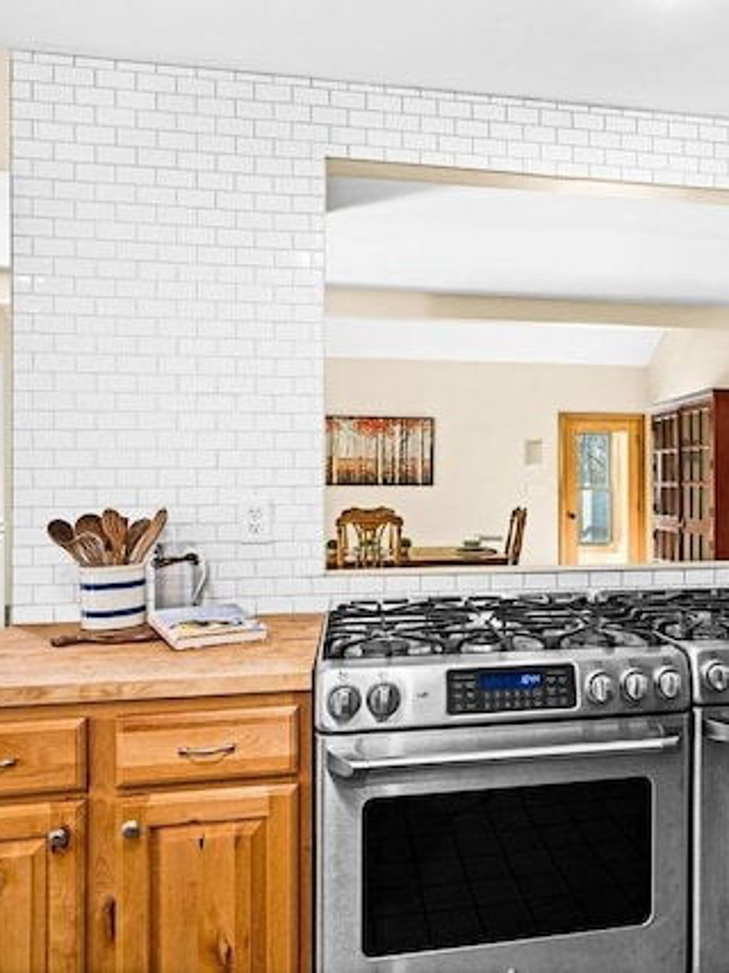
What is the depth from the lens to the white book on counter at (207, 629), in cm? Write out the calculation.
Opposite edges: (154, 632), (260, 619)
Physical size across the view ≈ 23.7 cm
Size in the image = √((260 - 154)² + (632 - 619)²) = 107 px
Focal length ≈ 870 px
Distance from the camera = focal length × physical size / size in the image = 870 × 23.7 / 107 = 192.7 cm
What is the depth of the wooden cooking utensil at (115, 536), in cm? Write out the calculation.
Opposite edges: (112, 508), (121, 564)
Physical size across the view ≈ 13.6 cm
Size in the image = √((121 - 112)² + (564 - 508)²) = 57 px
Distance from the camera = focal length × physical size / size in the image = 870 × 13.6 / 57 = 207.6 cm
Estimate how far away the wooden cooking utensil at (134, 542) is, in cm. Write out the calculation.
Opposite edges: (147, 517), (128, 564)
Physical size across the view ≈ 12.3 cm
Size in the image = √((147 - 128)² + (564 - 517)²) = 51 px
Distance from the camera = focal length × physical size / size in the image = 870 × 12.3 / 51 = 209.8 cm
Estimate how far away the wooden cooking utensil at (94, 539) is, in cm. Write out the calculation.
Opposite edges: (86, 513), (101, 566)
Physical size across the view ≈ 12.9 cm
Size in the image = √((101 - 86)² + (566 - 513)²) = 55 px
Distance from the camera = focal length × physical size / size in the image = 870 × 12.9 / 55 = 204.1 cm
